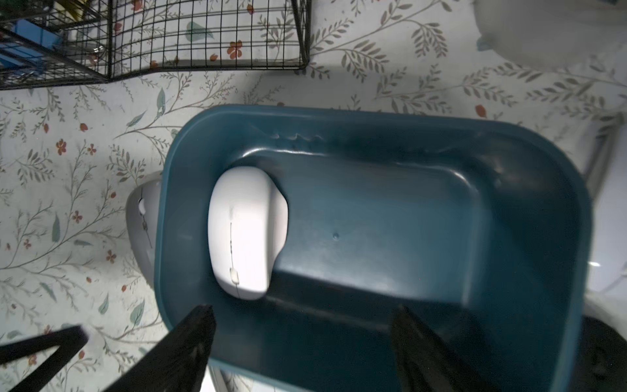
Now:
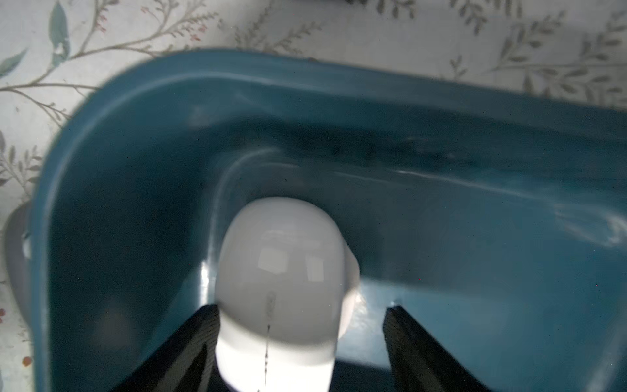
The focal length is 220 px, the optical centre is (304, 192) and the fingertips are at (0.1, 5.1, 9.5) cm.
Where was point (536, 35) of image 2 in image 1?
[393, 80]
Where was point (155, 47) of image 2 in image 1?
[205, 104]
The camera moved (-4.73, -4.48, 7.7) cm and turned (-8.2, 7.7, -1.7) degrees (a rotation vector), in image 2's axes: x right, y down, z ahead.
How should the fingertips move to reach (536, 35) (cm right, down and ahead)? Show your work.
In image 1: (393, 80)
Lens distortion: small
With the camera's turn undone = (393, 80) rotated by (8.2, -7.7, 1.7) degrees = (370, 46)
Disparity in x = 370 − 536 = -166 px
Pixels from centre = 370 − 304 = 66 px
Depth = (focal length × move right − pixels from centre × move ahead) / disparity = (220 × (-4.73) − 66 × 7.7) / (-166) = (-1040.6 − 508.2) / (-166) = -1548.8 / (-166) = 9.3 cm
Right of the camera ≈ 9.9 cm
Down from the camera ≈ -6.2 cm
Offset = (right, down, depth) − fingertips = (9.9, -6.2, 9.3) − (0.1, 5.1, 9.5) = (9.8, -11.3, -0.2) cm
Would closing now pinch that exact spot? no
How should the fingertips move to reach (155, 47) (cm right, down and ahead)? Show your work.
In image 1: (205, 104)
Lens distortion: small
With the camera's turn undone = (205, 104) rotated by (8.2, -7.7, 1.7) degrees = (161, 52)
Disparity in x = 161 − 155 = 6 px, too small to triangulate
Estimated depth ≈ 10.5 cm
Right of the camera ≈ -7.1 cm
Down from the camera ≈ -6.4 cm
Offset = (right, down, depth) − fingertips = (-7.1, -6.4, 10.5) − (0.1, 5.1, 9.5) = (-7.2, -11.5, 1.0) cm
Would closing now pinch that exact spot? no
